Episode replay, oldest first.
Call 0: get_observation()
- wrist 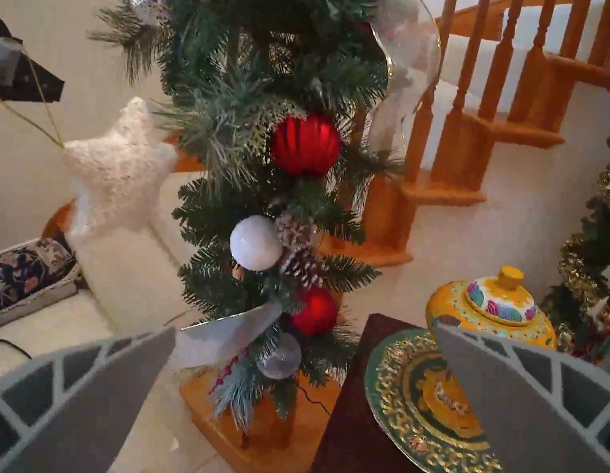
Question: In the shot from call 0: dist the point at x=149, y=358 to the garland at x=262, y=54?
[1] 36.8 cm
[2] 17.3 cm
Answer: 1

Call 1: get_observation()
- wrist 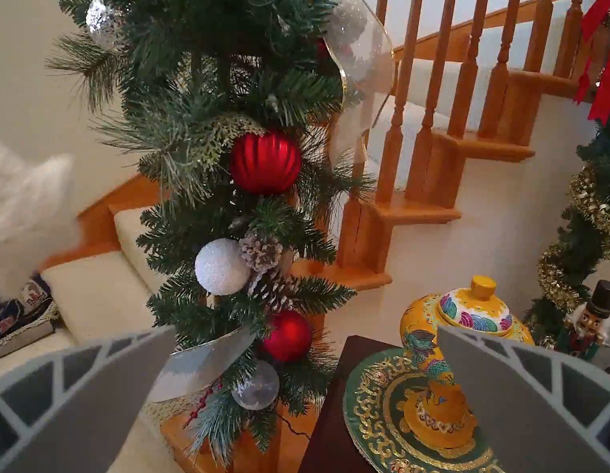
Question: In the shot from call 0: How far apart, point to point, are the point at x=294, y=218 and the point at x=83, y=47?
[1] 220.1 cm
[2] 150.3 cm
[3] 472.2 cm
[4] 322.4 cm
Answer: 2

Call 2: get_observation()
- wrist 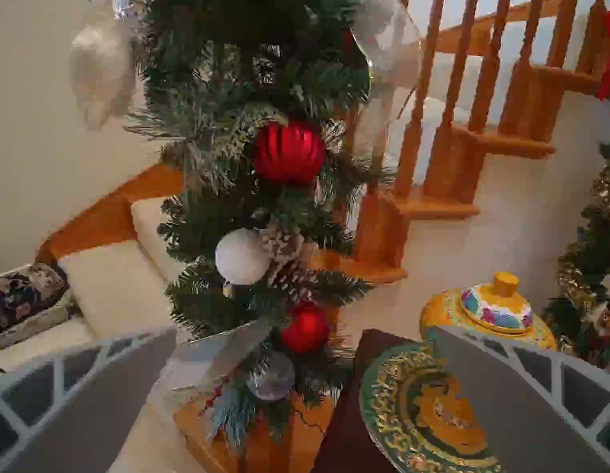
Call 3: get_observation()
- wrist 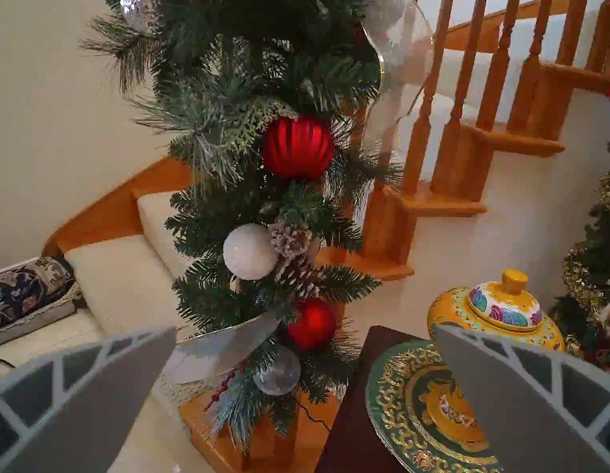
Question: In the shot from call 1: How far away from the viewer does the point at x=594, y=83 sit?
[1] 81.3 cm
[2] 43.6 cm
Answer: 1

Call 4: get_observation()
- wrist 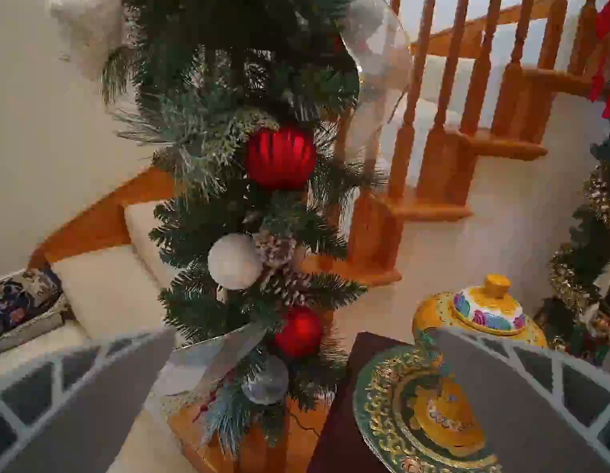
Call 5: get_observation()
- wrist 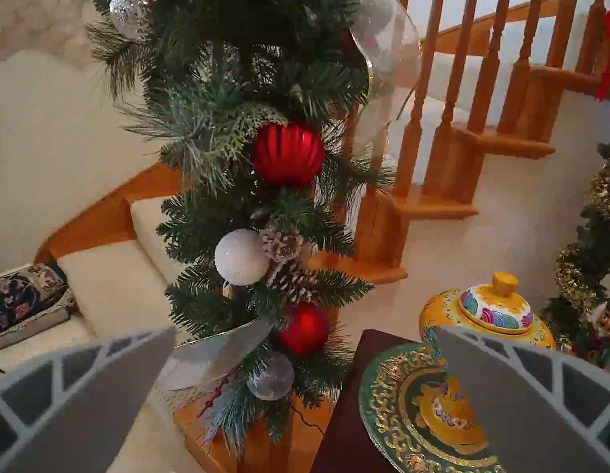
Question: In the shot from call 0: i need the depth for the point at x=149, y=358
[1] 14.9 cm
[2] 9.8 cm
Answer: 2

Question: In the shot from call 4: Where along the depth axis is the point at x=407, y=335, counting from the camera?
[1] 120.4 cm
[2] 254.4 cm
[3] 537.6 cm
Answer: 1

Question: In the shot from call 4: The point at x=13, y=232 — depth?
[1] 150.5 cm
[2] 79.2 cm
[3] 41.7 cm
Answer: 1

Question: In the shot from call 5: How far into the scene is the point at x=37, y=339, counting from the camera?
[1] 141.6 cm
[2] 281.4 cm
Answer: 1

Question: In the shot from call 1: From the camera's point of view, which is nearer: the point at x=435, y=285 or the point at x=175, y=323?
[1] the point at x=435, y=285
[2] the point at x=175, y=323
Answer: 2

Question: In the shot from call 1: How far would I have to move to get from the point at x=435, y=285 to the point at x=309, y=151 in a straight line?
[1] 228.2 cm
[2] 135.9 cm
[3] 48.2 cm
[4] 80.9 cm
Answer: 4

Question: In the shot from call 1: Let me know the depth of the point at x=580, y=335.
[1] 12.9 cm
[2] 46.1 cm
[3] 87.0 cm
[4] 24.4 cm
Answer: 2

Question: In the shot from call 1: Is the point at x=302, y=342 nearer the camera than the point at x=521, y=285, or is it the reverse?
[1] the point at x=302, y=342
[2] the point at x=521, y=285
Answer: 1

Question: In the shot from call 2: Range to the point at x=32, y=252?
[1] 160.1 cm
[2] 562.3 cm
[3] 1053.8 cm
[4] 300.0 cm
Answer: 1

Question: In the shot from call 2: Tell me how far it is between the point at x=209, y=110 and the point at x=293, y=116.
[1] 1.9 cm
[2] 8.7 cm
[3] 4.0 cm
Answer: 2

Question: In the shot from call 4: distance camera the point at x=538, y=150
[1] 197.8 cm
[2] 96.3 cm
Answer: 2

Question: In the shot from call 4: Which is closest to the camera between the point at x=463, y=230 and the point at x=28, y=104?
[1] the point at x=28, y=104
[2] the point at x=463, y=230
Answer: 2

